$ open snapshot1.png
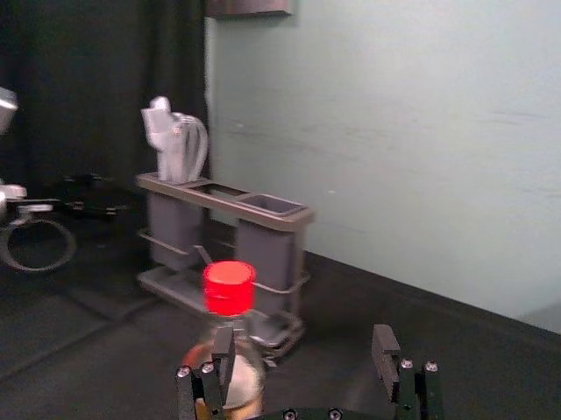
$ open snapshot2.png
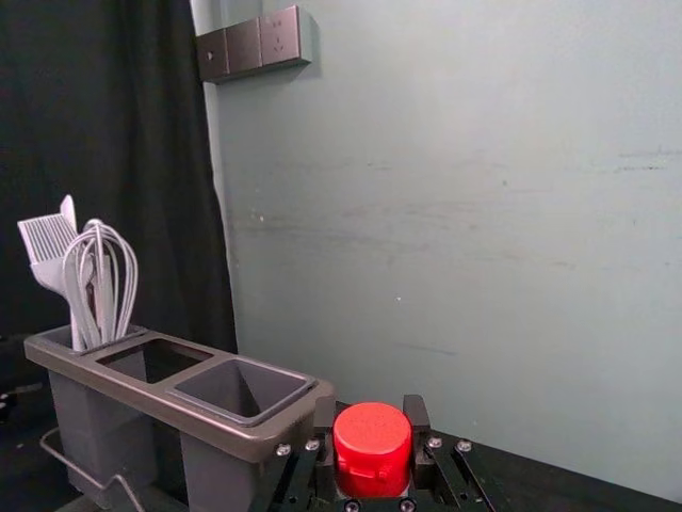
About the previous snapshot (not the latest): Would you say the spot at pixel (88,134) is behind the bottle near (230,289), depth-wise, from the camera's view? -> Yes.
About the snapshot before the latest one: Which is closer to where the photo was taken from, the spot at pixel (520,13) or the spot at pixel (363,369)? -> spot at pixel (363,369)
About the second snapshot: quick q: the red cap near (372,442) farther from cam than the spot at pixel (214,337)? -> No.
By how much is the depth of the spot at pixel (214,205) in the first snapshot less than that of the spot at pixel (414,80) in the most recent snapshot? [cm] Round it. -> 30
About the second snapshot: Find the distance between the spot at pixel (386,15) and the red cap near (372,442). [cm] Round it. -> 71
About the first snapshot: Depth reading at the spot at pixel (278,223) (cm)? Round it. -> 34
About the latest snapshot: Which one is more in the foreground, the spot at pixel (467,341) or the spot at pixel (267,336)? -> spot at pixel (467,341)
